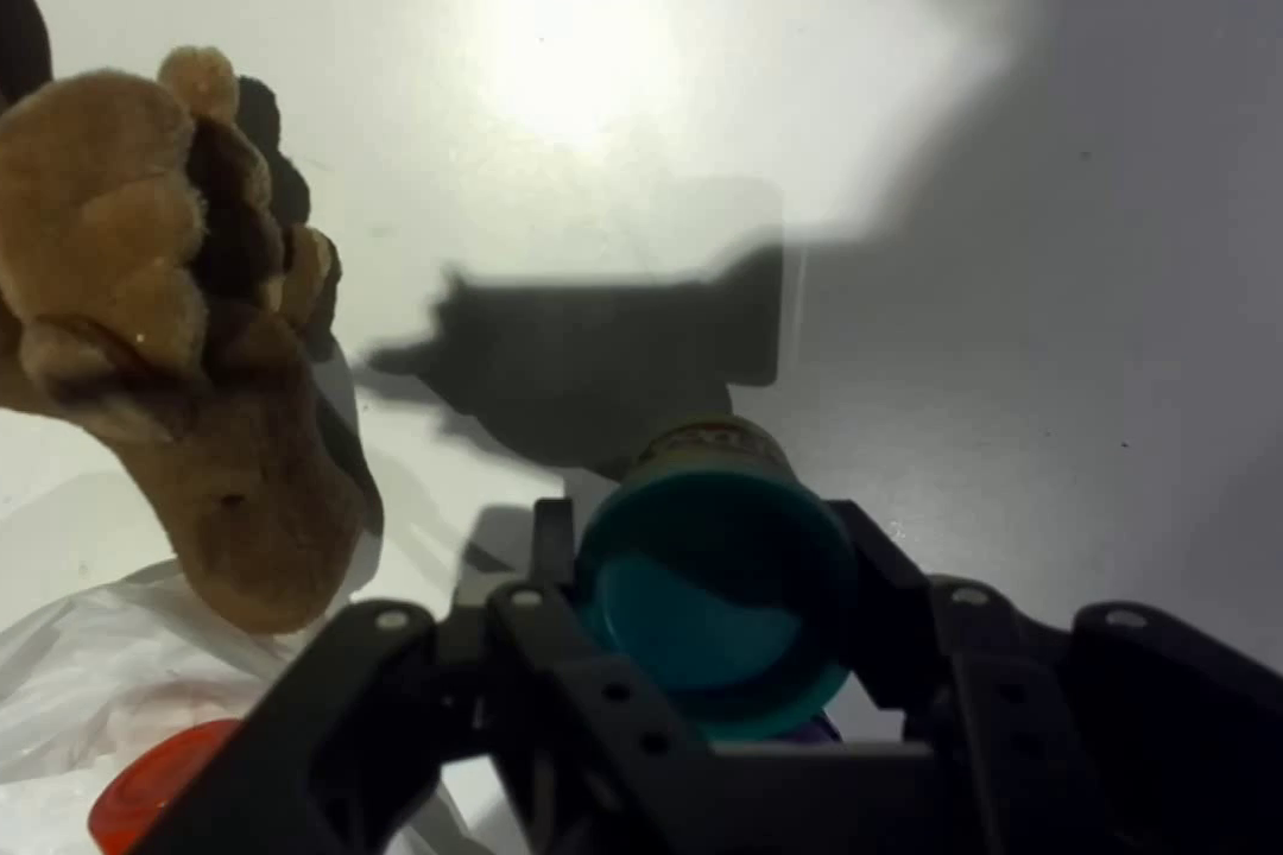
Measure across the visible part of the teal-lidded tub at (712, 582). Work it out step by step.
True size ≈ 4.9 cm
Edges: (618, 482), (846, 678)
Apparent size = sqrt((846 - 618)^2 + (678 - 482)^2) = 301 px
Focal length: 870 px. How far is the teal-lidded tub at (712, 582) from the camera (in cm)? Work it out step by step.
Distance = focal length * true size / apparent size = 870 * 4.9 / 301 = 14.2 cm
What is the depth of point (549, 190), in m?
0.207
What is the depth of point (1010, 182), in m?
0.199
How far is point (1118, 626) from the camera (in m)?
0.116
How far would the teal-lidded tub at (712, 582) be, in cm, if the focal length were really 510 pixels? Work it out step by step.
Distance = focal length * true size / apparent size = 510 * 4.9 / 301 = 8.3 cm
